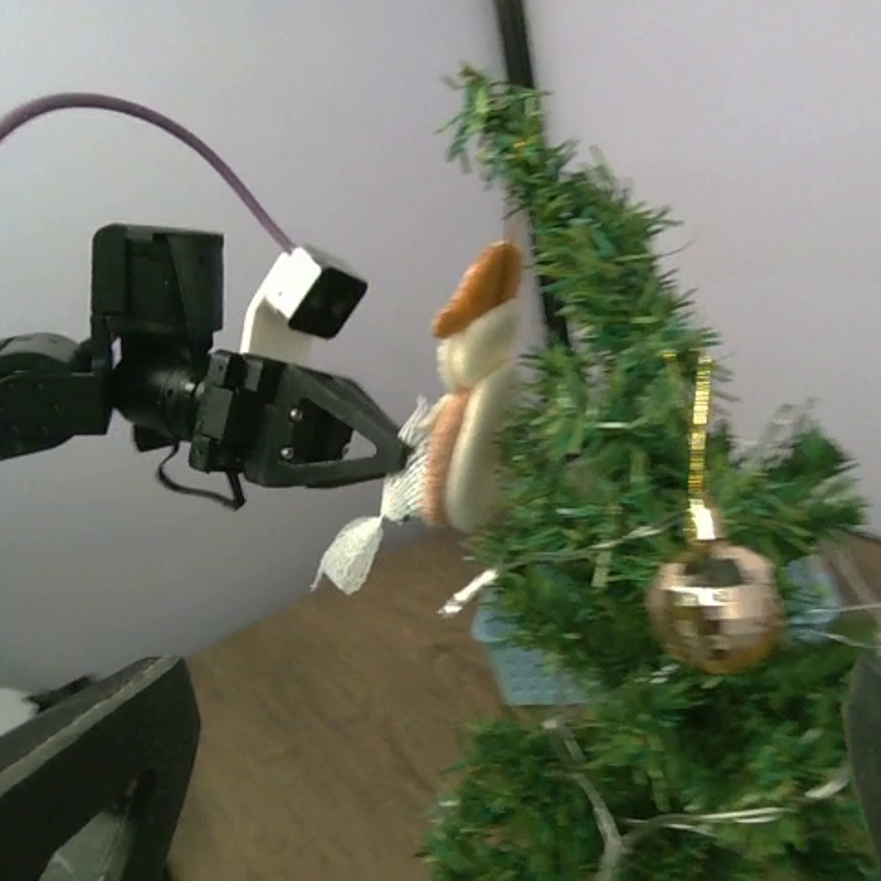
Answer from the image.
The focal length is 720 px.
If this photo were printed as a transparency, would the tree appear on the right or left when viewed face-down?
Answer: left
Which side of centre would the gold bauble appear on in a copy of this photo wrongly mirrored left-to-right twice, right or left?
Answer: right
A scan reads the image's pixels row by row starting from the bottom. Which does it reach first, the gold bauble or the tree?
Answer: the tree
